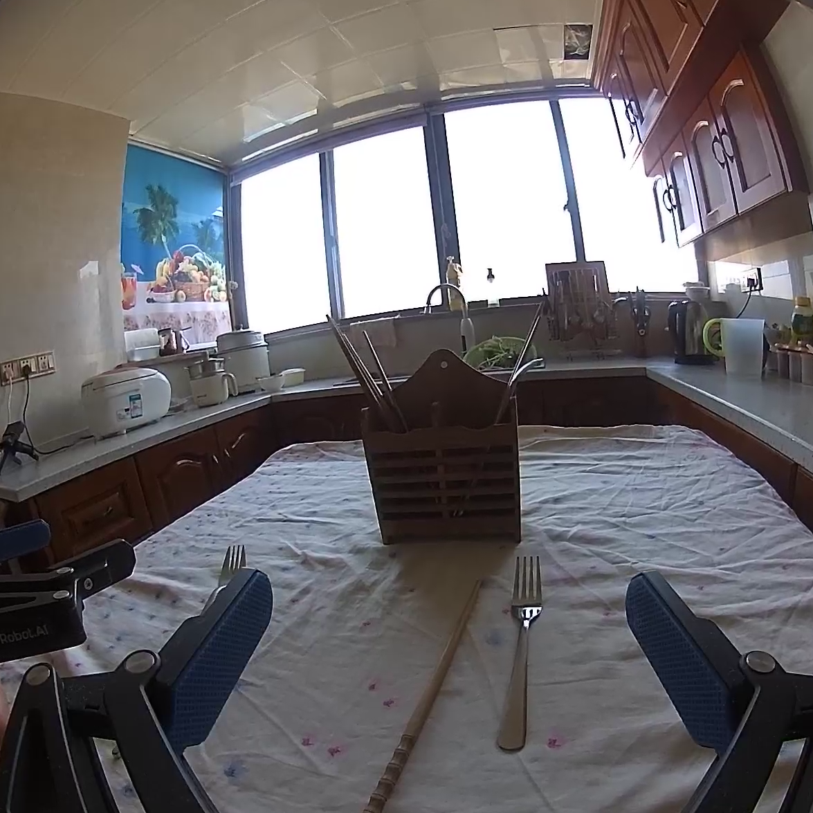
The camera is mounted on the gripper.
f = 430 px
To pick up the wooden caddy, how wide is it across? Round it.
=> approximately 6 inches
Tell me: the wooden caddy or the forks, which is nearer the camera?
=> the forks
